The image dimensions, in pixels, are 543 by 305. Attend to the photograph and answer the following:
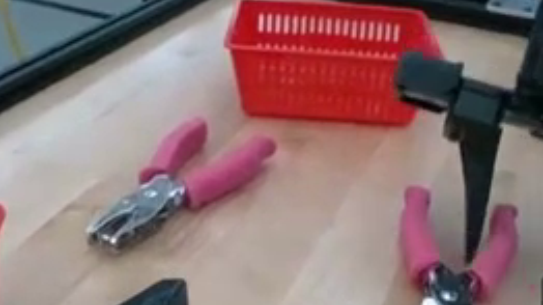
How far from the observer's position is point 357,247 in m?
0.362

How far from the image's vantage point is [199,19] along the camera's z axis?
25.87 inches

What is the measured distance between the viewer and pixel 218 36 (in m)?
0.621

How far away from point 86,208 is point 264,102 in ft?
0.508

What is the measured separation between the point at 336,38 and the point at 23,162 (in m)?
0.255

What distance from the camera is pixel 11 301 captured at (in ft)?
1.031

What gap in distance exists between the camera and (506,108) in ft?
1.132

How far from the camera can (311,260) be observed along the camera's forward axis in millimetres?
351

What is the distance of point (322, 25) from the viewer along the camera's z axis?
1.765 feet

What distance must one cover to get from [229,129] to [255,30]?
10.5cm

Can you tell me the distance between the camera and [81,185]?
1.325 feet

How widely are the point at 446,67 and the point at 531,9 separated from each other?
380 millimetres

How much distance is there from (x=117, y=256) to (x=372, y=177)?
16.7 centimetres

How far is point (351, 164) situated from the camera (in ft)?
1.431

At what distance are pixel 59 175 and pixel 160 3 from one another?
0.296 metres

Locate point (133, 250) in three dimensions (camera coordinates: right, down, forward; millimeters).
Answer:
(-72, 51, 353)

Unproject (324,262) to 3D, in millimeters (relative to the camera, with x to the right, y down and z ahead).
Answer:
(28, 58, 350)

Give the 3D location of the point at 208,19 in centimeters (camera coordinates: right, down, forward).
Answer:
(-6.0, -12.7, 65.8)
